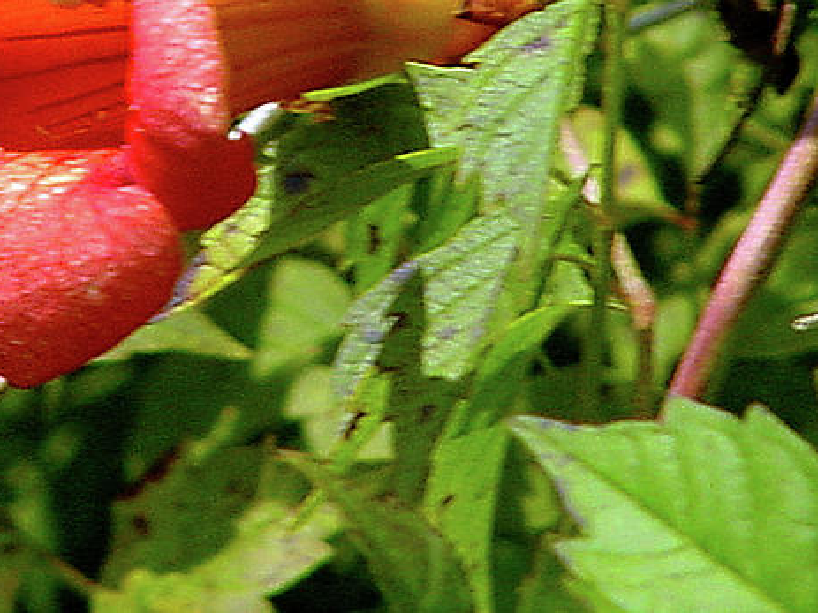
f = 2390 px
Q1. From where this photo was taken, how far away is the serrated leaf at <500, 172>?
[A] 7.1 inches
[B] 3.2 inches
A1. [A] 7.1 inches

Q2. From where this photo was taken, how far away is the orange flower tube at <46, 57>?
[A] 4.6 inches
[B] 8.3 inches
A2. [B] 8.3 inches

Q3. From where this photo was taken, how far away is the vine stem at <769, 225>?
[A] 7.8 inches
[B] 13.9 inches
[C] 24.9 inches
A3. [A] 7.8 inches

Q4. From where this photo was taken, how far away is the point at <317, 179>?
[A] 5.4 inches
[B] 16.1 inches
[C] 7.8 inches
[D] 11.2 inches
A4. [C] 7.8 inches

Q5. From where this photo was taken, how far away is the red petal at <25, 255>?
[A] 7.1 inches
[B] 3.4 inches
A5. [A] 7.1 inches

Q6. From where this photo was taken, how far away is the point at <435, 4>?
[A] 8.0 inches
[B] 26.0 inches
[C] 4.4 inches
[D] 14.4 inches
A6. [A] 8.0 inches

